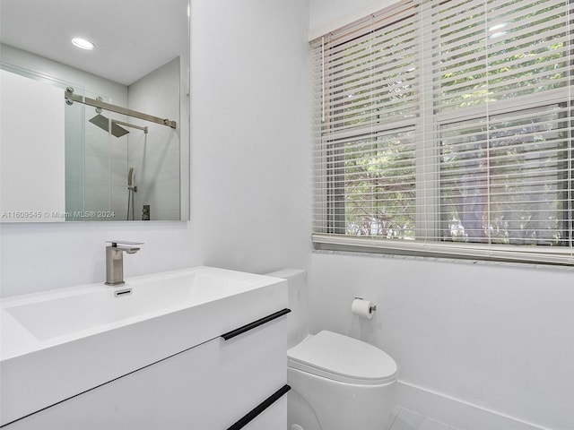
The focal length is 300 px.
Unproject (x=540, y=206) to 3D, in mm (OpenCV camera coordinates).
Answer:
(1122, -38, 1339)

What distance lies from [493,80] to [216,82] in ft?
4.21

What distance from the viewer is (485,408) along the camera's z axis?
1.40 metres

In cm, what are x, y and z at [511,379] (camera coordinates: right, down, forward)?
(100, 73, 134)

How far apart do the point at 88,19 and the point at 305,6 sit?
1.45m

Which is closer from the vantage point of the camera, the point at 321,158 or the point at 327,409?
the point at 327,409

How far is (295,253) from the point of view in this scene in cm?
183

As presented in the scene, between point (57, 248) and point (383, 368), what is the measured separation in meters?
1.26

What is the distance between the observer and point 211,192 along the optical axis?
1336mm

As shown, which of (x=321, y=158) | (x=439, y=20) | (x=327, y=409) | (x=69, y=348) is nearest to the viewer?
(x=69, y=348)

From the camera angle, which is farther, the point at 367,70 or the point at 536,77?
the point at 367,70

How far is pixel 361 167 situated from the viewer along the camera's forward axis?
1.82m

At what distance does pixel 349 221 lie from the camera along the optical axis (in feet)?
6.16

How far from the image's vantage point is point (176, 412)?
2.25 feet

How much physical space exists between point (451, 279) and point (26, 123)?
176cm

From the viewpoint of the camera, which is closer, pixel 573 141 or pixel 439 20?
pixel 573 141

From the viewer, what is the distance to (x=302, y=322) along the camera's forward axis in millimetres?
1590

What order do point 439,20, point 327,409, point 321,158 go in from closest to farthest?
point 327,409 → point 439,20 → point 321,158

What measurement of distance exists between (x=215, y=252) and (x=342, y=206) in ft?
3.02

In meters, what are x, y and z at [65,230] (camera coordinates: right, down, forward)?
(-0.67, 0.05, 0.91)

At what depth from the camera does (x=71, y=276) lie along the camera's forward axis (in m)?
0.91

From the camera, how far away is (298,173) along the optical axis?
1.88 m

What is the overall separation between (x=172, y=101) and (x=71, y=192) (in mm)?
514
